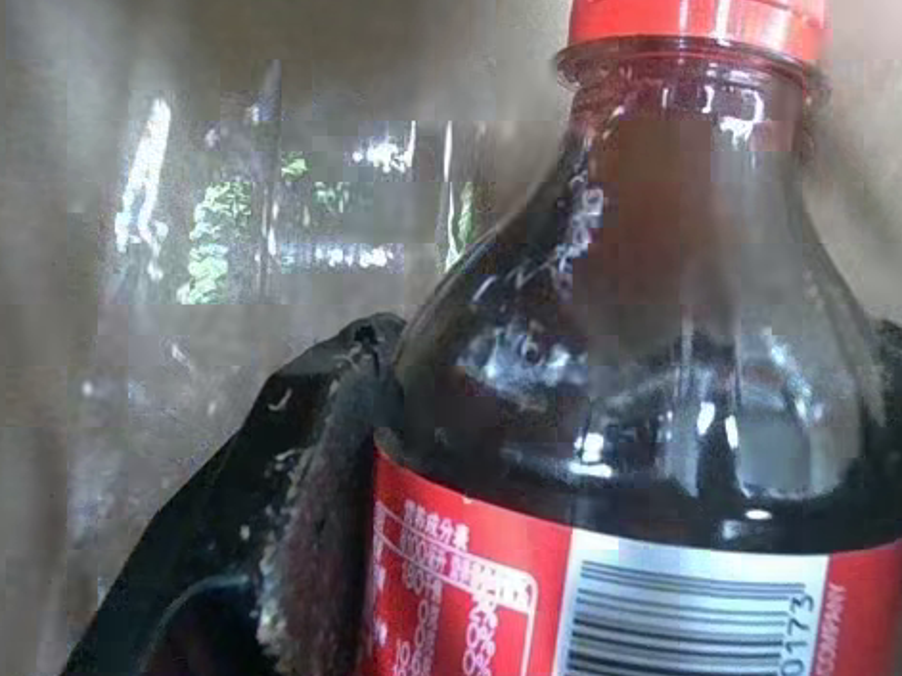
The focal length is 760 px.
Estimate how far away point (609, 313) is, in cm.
6.9
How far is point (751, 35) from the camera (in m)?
0.073
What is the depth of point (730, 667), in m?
0.061
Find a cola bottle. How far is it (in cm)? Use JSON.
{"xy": [640, 470], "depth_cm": 6.1}
